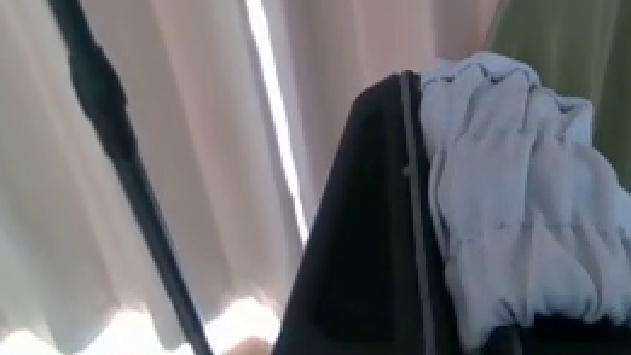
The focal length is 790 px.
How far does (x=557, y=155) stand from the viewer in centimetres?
9.9

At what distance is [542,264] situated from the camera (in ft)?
0.28

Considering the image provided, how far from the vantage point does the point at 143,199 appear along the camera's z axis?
67.0cm

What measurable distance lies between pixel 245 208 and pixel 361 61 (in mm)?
299

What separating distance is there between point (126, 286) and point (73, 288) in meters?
0.08

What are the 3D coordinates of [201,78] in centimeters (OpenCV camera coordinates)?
(-13.8, -12.2, 97.5)

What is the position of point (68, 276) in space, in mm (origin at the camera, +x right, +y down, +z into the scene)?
(-369, 146, 1228)

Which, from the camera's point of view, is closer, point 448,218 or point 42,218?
point 448,218

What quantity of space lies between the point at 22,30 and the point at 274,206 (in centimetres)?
39.6

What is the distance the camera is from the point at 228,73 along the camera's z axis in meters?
0.95

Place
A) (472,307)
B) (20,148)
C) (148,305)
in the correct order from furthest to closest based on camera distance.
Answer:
(148,305) > (20,148) > (472,307)

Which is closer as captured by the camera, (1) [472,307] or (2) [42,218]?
(1) [472,307]

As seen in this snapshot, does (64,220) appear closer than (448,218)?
No

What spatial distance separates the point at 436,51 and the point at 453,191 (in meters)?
0.86

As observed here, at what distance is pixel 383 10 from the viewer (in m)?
0.91

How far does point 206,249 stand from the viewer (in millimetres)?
1231

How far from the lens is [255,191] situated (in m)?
1.10

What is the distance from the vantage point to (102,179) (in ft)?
3.53

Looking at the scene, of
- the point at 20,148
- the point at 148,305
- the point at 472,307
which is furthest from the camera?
the point at 148,305

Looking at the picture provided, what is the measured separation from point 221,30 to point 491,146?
82.5 cm

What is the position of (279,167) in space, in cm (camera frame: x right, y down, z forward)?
(-4.8, -1.5, 105.0)

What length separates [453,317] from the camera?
0.296 ft

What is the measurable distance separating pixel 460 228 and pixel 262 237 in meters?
1.10
